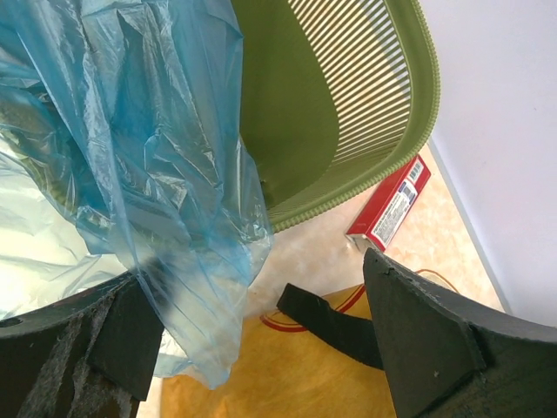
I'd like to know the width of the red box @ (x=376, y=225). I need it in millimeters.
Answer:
About 61mm across.
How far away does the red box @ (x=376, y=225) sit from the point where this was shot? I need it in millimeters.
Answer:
It's roughly 501mm from the lens.
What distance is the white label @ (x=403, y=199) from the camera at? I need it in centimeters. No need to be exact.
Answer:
The depth is 53cm.
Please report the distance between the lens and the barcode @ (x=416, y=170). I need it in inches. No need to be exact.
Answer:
The camera is 22in from the barcode @ (x=416, y=170).
